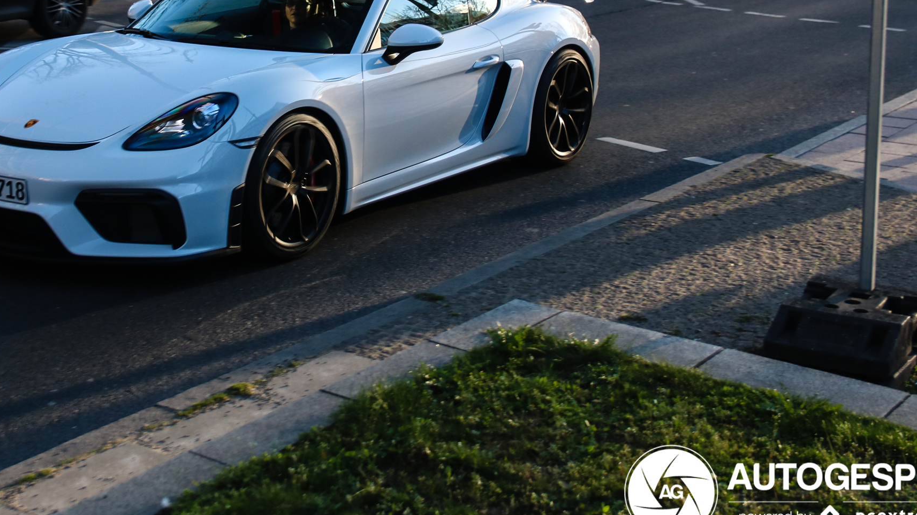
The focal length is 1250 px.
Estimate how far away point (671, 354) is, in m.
4.398
